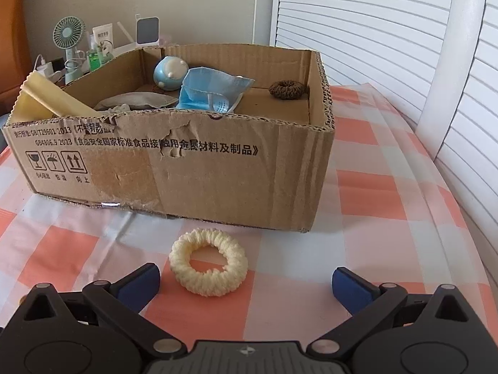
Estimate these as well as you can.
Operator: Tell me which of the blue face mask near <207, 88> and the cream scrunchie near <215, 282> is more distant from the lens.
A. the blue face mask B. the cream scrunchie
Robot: A
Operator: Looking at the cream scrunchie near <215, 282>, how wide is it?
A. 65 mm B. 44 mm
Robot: B
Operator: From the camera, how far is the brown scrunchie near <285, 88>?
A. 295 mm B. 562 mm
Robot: A
